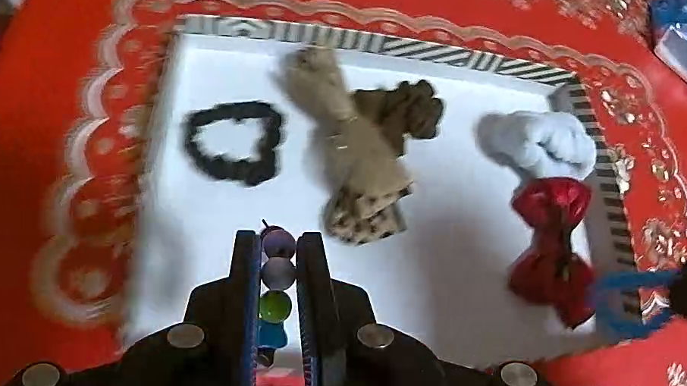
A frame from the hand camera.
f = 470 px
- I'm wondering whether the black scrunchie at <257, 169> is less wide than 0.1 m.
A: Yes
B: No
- A
